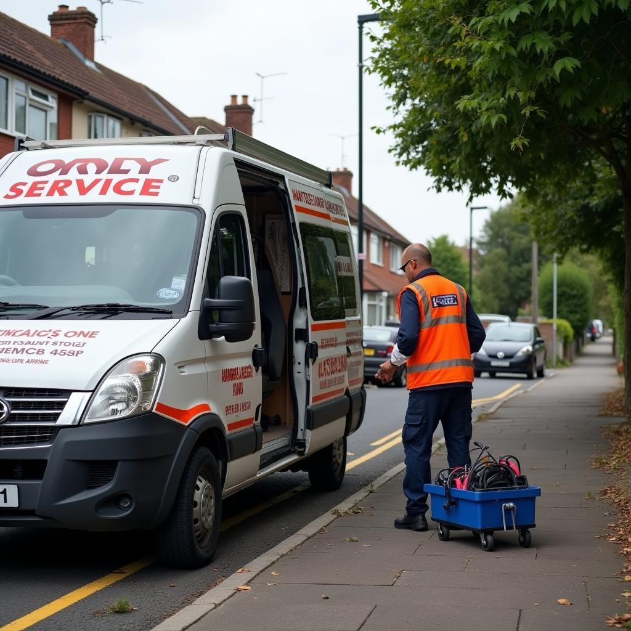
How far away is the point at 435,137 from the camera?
42.8 feet

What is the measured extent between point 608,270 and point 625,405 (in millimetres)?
7108

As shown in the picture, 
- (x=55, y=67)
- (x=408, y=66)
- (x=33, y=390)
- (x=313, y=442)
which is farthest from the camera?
(x=55, y=67)

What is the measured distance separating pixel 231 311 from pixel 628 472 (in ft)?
16.8

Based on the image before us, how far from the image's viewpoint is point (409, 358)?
7.28 m

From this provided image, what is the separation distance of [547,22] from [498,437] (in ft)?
20.9

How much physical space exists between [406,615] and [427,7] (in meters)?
7.29

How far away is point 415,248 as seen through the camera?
7484mm

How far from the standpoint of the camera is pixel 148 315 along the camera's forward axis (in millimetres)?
5945

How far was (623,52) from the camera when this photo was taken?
9883mm

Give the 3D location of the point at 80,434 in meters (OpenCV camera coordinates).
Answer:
(-1.25, 0.63, 5.42)

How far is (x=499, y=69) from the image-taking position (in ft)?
29.9

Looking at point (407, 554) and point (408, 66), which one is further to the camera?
point (408, 66)

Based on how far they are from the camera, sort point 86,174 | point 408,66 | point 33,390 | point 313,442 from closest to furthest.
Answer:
point 33,390
point 86,174
point 313,442
point 408,66

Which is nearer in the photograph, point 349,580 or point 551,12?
point 349,580

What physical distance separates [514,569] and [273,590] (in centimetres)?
145

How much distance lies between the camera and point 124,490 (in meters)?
5.51

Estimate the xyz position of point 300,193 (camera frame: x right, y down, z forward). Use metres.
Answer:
(-0.12, -1.01, 8.46)

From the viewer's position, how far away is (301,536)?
701 centimetres

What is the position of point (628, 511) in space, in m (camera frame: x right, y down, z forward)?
(2.38, 1.49, 7.76)

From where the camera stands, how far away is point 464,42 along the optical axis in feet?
31.1

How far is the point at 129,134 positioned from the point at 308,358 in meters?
24.6

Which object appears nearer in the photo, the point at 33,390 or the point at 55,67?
the point at 33,390
